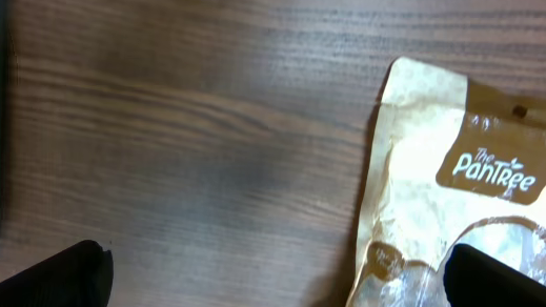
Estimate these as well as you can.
**What depth would a depth sensor at the camera report for pixel <69, 293>? Don't use digits.**
eight centimetres

**Now find how far pixel <80, 195> is from pixel <69, 293>. Don't use digits.**
fourteen centimetres

**I want to know how far pixel <211, 278> is from the camera. Don't use digits.**
twenty-three centimetres

**Along the viewing direction, how far away is pixel <158, 229>? Don't use digits.**
twenty-one centimetres

**what is distance of pixel <476, 199> to the camera
Don't use digits.**
twenty centimetres

**How much distance separates the camera from pixel <92, 191>? Don't use digits.**
twenty centimetres

**Please verify whether the lens is less than 10 centimetres from pixel <80, 195>.**
no

**How far away from the viewer does pixel <196, 172> sit? Don't use digits.**
twenty centimetres

